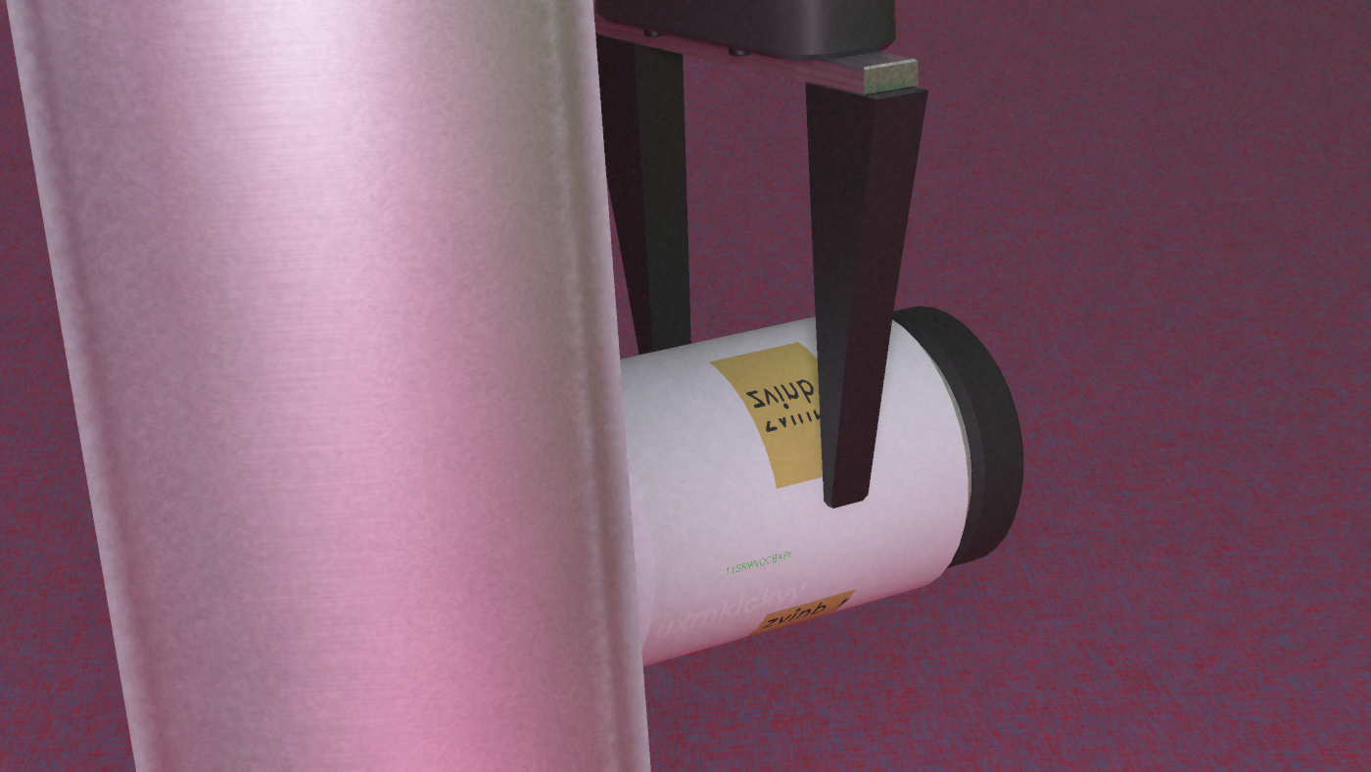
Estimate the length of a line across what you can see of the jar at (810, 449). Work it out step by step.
Actual span: about 6.6 cm
Edges: (783, 323), (845, 608)
Span in the image = sqrt((845 - 783)^2 + (608 - 323)^2) = 292 px
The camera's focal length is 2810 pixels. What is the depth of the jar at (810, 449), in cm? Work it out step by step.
Depth = focal length * actual span / span in the image = 2810 * 6.6 / 292 = 63.5 cm
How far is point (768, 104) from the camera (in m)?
2.78
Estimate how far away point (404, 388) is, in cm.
26.0
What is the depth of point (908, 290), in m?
2.06
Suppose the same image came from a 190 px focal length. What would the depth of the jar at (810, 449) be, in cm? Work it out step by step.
Depth = focal length * actual span / span in the image = 190 * 6.6 / 292 = 4.3 cm
